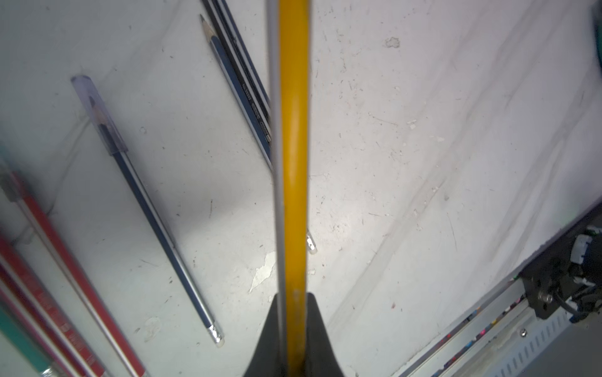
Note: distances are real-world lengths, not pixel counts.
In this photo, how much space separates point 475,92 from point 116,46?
1.037 ft

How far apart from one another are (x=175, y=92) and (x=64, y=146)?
0.246ft

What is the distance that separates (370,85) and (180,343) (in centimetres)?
25.3

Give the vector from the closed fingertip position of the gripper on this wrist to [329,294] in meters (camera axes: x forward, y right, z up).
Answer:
(0.099, 0.031, -0.043)

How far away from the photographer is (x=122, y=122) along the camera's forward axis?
0.143 meters

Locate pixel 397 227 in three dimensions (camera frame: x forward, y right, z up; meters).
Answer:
(0.208, 0.099, -0.038)

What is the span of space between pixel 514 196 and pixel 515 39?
0.163m

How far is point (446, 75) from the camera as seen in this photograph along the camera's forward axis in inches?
8.23

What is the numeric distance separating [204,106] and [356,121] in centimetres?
12.5

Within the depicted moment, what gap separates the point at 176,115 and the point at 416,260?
0.819ft

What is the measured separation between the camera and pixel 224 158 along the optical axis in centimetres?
16.1

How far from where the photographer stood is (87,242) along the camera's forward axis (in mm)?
143

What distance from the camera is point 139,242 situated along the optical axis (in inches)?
5.94

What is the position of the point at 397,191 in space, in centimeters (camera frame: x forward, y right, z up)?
(20.4, 9.8, -0.5)

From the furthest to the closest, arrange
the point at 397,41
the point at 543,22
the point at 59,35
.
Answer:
the point at 543,22, the point at 397,41, the point at 59,35

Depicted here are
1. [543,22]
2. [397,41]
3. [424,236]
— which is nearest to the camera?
[397,41]

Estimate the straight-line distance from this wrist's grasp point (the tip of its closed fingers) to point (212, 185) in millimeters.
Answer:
104

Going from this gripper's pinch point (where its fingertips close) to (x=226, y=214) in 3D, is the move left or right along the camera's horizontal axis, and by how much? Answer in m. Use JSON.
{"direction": "left", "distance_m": 0.054}

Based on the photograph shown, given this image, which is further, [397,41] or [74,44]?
[397,41]

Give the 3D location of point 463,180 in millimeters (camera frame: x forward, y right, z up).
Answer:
(225, 179, 5)

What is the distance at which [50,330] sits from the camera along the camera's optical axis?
5.51 inches

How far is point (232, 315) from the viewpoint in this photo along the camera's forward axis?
0.172m

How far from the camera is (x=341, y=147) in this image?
186 millimetres

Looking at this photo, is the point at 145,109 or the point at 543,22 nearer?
the point at 145,109

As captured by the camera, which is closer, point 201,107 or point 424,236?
point 201,107

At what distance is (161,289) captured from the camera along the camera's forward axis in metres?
0.157

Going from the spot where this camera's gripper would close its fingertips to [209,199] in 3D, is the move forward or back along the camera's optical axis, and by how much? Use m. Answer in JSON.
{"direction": "forward", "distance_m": 0.065}
